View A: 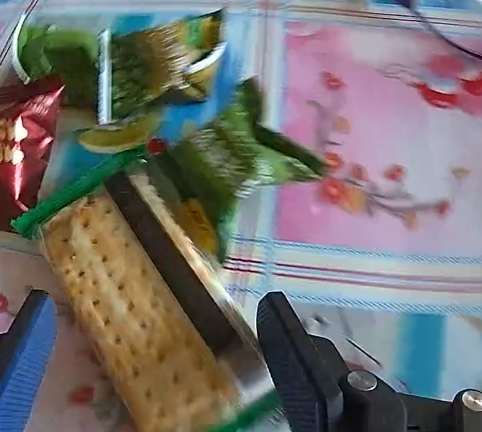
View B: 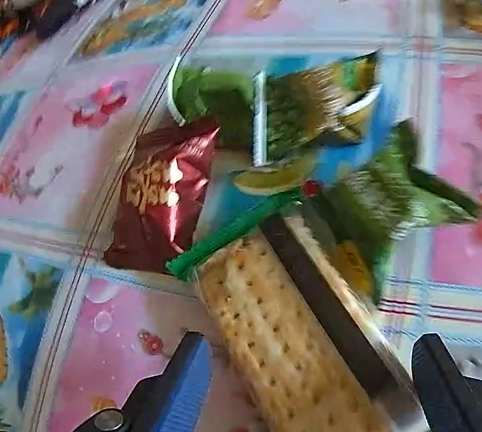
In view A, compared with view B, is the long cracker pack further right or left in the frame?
left
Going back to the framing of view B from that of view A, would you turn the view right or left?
left
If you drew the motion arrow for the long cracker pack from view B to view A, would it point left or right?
left
